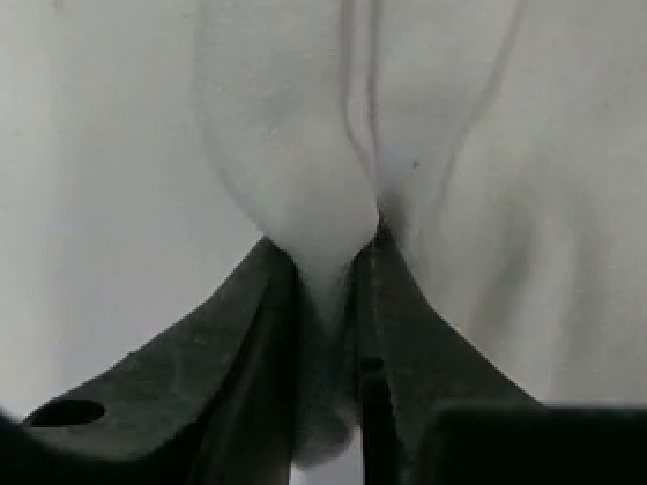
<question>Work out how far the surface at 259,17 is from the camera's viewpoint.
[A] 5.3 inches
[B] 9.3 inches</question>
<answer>A</answer>
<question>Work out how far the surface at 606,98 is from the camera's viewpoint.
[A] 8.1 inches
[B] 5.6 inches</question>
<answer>B</answer>
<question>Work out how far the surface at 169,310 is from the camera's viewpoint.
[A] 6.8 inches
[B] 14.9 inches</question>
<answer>A</answer>
